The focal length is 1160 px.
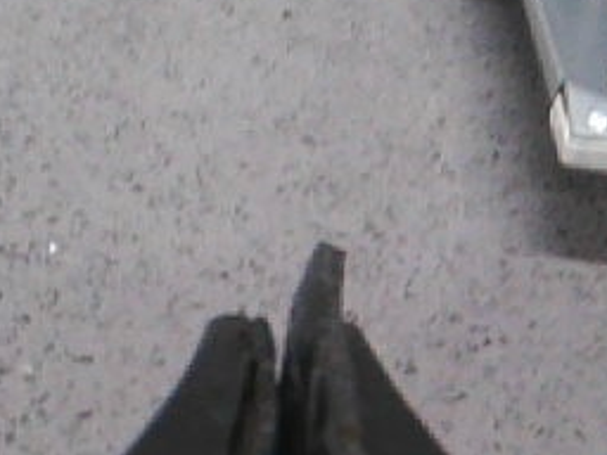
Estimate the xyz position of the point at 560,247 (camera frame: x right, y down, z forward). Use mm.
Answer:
(59, 4, 268)

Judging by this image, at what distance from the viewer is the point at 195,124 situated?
0.969ft

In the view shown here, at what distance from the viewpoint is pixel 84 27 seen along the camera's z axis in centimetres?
33.5

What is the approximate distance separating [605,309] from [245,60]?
13.1 centimetres

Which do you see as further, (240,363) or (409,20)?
(409,20)

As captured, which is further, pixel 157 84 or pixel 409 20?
pixel 409 20

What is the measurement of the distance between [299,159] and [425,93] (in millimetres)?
57

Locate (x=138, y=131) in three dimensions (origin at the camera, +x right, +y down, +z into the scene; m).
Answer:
(-0.041, -0.024, 0.288)

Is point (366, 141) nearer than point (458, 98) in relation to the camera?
Yes

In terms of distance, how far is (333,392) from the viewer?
10.2 cm

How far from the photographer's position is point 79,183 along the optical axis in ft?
0.87

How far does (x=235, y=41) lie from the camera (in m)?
0.34

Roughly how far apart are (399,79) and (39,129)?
4.16 inches

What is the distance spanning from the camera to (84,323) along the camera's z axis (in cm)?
22.6

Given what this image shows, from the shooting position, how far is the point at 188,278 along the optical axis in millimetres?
242

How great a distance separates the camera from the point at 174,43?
333 millimetres

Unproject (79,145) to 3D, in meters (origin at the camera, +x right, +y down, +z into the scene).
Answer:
(-0.054, -0.020, 0.280)

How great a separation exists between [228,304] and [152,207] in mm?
37

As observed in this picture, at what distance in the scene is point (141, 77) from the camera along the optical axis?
12.35 inches

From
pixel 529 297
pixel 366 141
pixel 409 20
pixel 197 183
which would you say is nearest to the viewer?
pixel 529 297

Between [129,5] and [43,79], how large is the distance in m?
0.06

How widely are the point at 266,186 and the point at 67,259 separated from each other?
0.05m

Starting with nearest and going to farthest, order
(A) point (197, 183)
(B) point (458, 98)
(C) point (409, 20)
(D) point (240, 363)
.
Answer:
1. (D) point (240, 363)
2. (A) point (197, 183)
3. (B) point (458, 98)
4. (C) point (409, 20)
